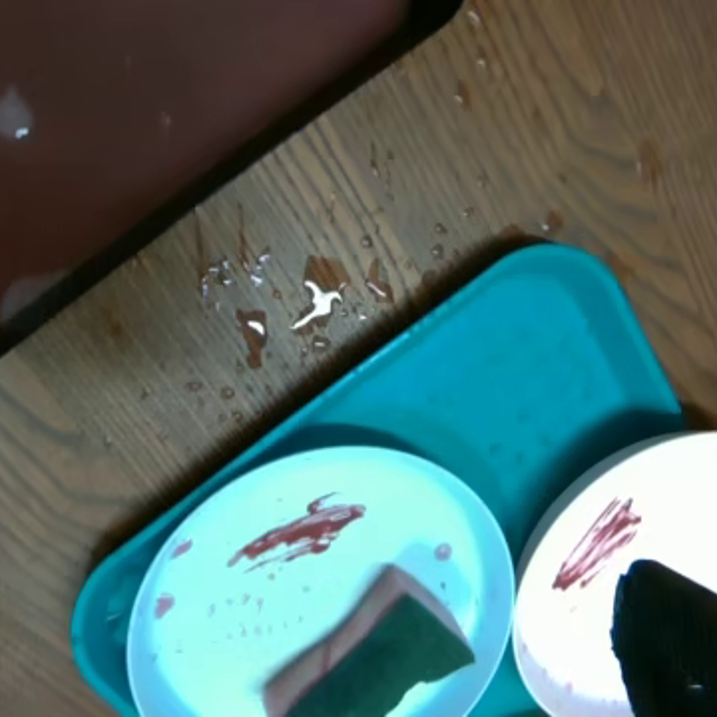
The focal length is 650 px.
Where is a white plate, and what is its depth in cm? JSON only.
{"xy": [247, 614], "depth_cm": 30.8}
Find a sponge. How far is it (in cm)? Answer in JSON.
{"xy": [399, 646], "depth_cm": 30.3}
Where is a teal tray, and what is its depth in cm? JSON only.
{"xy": [518, 385], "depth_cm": 31.7}
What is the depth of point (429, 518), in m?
0.319
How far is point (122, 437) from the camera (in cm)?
28.0
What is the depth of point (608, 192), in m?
0.310
